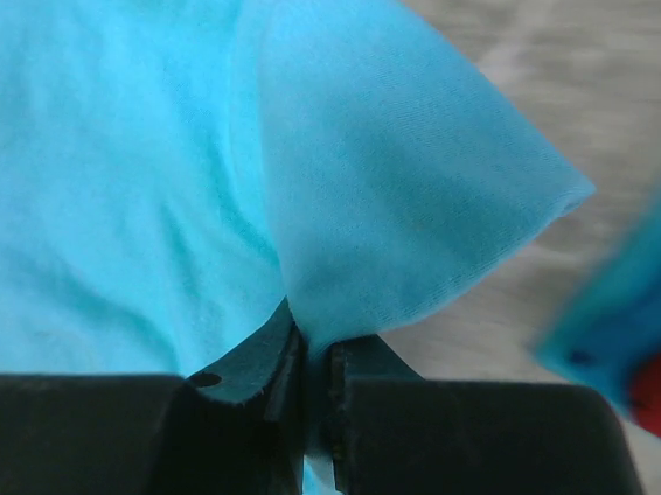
Query: At what distance from the camera does pixel <609, 313> appear? Report lengths in inches. Reply in plain English.
Result: Seen from the camera, pixel <609, 313> lies at a depth of 8.8 inches.
Query: Could you estimate how far pixel <141, 312> is from the camera? Report lengths in inches. Reply in plain English.
Result: Pixel <141, 312> appears at a camera distance of 7.6 inches.
Query: From the camera's point of view, is pixel <89, 165> more than 20 inches away?
Result: No
Query: Is pixel <569, 347> further away from the camera than pixel <123, 314>?
Result: Yes
